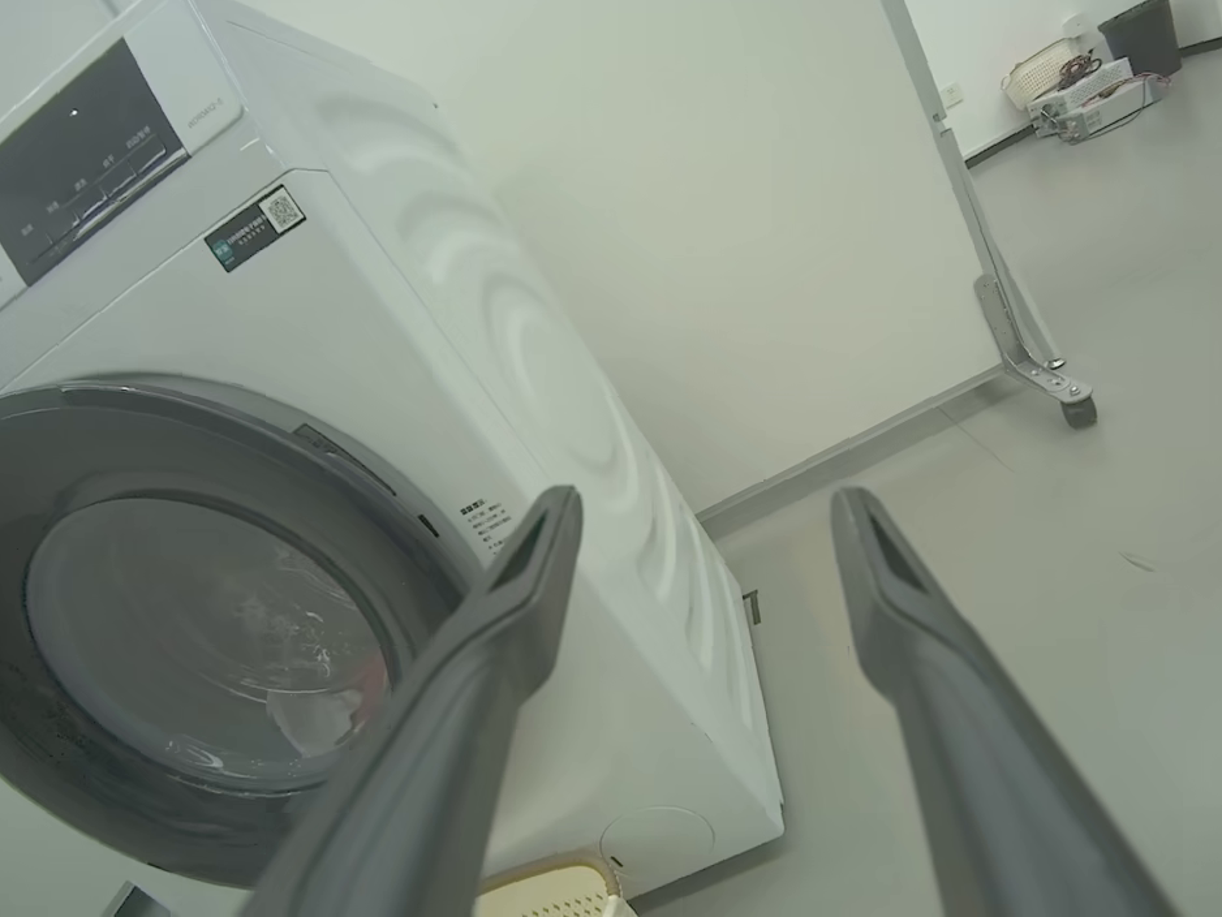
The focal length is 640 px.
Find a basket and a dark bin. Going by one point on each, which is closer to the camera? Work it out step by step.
Basket: pixel (1032, 78), depth: about 255.4 cm
Dark bin: pixel (1136, 33), depth: about 222.6 cm
Compare the depths: 222.6 < 255.4
Closer: dark bin
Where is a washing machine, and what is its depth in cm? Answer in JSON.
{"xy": [228, 384], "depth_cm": 41.6}
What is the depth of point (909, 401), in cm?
109.8
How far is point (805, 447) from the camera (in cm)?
111.9
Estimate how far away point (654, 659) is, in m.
0.541
